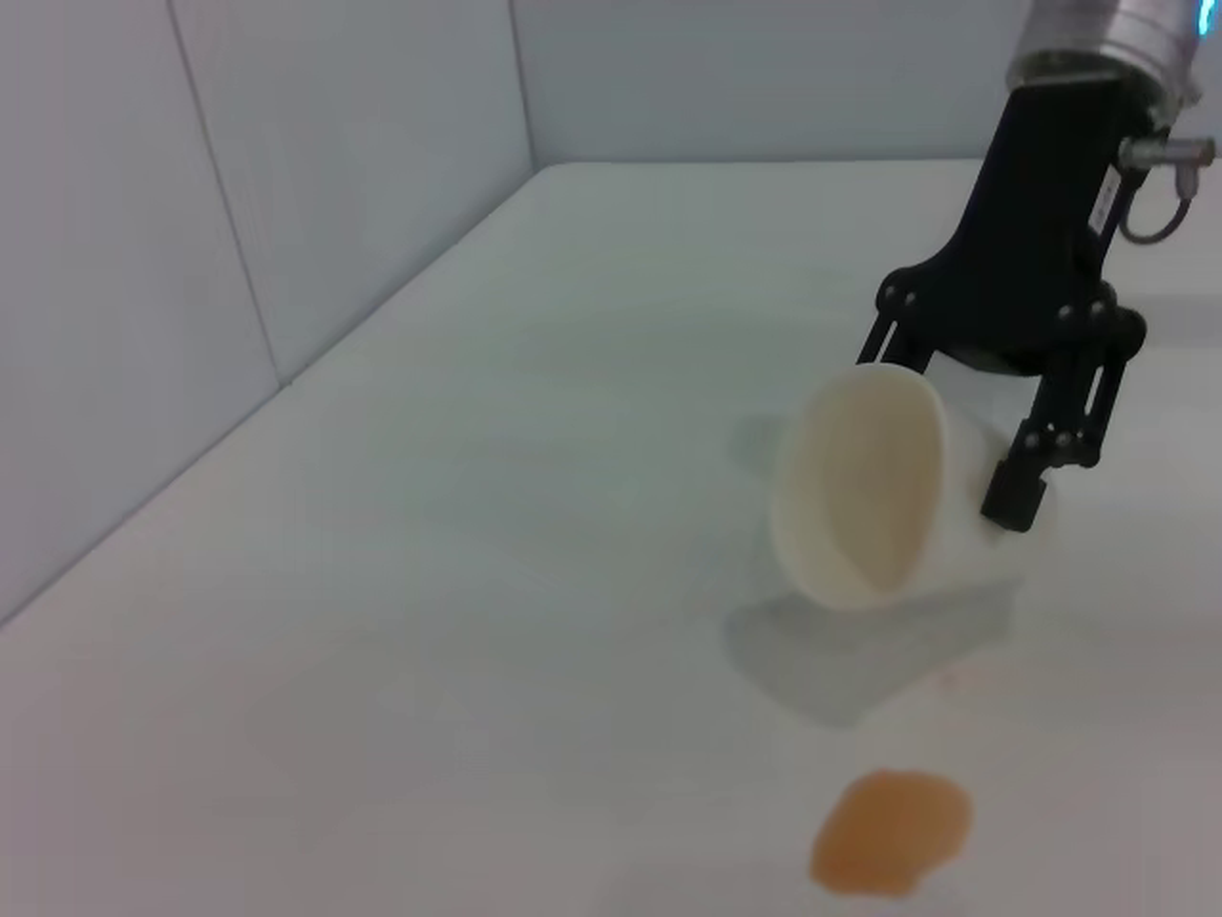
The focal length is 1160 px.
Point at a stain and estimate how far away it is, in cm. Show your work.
Location: (898, 826)
Edges: (821, 830), (964, 838)
Apparent size = √((964 - 821)² + (838 - 830)²) = 143 px
Actual size ≈ 4.2 cm
Distance = focal length · actual size / apparent size = 1160 · 4.2 / 143 = 34.1 cm
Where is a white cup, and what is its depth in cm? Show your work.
Location: (884, 472)
Edges: (829, 607), (969, 418)
Apparent size = √((969 - 829)² + (607 - 418)²) = 235 px
Actual size ≈ 7.9 cm
Distance = focal length · actual size / apparent size = 1160 · 7.9 / 235 = 39.0 cm
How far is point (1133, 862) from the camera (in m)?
0.34
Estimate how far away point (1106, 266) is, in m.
0.69
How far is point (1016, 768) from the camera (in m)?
0.37
